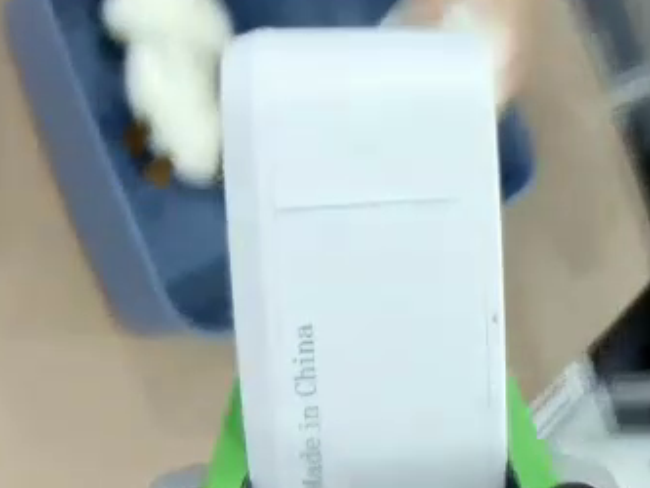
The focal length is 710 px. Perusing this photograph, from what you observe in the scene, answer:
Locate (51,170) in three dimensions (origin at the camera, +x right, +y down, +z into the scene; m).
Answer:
(-0.184, -0.048, 0.452)

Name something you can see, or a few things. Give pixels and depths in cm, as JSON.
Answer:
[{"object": "digital clock", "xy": [371, 243], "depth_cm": 11.9}]

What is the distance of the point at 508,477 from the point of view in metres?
0.12

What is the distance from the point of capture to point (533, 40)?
858 mm

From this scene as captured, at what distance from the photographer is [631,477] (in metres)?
0.82

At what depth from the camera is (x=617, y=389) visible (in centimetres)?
221.1

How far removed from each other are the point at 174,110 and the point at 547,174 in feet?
1.71

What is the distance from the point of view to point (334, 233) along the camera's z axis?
0.391 ft

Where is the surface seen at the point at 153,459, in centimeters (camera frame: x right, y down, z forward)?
(-12.0, 14.8, 46.6)

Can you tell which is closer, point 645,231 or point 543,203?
point 543,203

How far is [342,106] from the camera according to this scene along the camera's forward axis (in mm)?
119

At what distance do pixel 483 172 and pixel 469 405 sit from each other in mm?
41

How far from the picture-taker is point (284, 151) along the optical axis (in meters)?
0.12

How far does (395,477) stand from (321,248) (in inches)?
1.68

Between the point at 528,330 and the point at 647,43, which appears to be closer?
the point at 528,330

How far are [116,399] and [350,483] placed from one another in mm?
372

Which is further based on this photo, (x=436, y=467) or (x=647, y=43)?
(x=647, y=43)

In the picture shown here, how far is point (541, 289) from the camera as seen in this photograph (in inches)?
30.52
